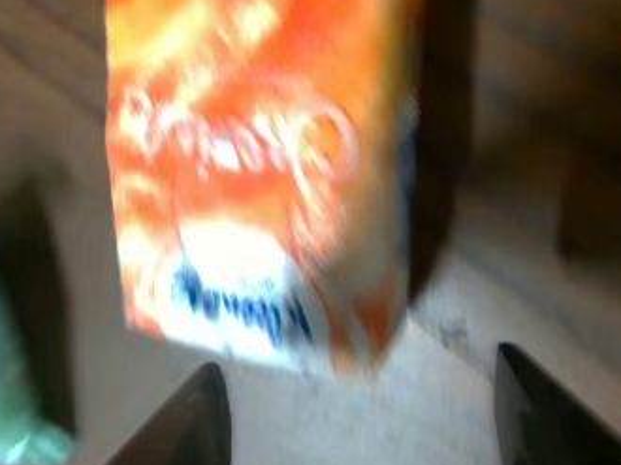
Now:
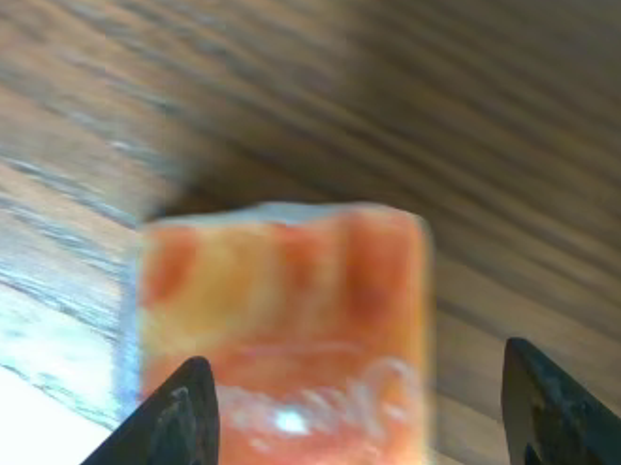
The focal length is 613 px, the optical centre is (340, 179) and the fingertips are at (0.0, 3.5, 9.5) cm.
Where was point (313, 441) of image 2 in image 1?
[244, 179]
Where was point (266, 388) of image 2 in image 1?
[205, 116]
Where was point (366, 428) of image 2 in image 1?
[291, 174]
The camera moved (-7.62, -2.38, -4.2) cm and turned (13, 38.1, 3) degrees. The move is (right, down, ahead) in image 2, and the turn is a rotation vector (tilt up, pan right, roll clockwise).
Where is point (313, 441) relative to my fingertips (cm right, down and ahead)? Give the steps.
Match in image 1: (244, 179)
Lens distortion: small
Corrected for the turn = (244, 179) rotated by (-13, -38.1, -3) degrees = (-330, 383)
Shift in x = -330 - 313 = -643 px
Pixels from centre = -330 - 340 = -670 px
Depth = (focal length * move right - pixels from centre * move ahead) / shift = (613 * (-7.62) - (-670) * (-4.2)) / (-643) = (-4671.06 - 2814) / (-643) = -7485.06 / (-643) = 11.6 cm
Right of the camera = (x - centre x) * depth / focal length = (313 - 340) * 11.6 / 613 = -0.5 cm
Down from the camera = (y - centre y) * depth / focal length = (441 - 179) * 11.6 / 613 = 5.0 cm
From the fingertips = (right, down, depth) - fingertips = (-0.5, 5.0, 11.6) - (0.0, 3.5, 9.5) = (-0.5, 1.5, 2.1) cm
Between the fingers? no
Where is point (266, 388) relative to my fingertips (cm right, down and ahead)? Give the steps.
Match in image 1: (205, 116)
Lens distortion: small
Corrected for the turn = (205, 116) rotated by (-13, -38.1, -3) degrees = (-410, 293)
Shift in x = -410 - 266 = -676 px
Pixels from centre = -410 - 340 = -750 px
Depth = (focal length * move right - pixels from centre * move ahead) / shift = (613 * (-7.62) - (-750) * (-4.2)) / (-676) = (-4671.06 - 3150) / (-676) = -7821.06 / (-676) = 11.6 cm
Right of the camera = (x - centre x) * depth / focal length = (266 - 340) * 11.6 / 613 = -1.4 cm
Down from the camera = (y - centre y) * depth / focal length = (388 - 179) * 11.6 / 613 = 4.0 cm
From the fingertips = (right, down, depth) - fingertips = (-1.4, 4.0, 11.6) - (0.0, 3.5, 9.5) = (-1.4, 0.5, 2.1) cm
Between the fingers? no
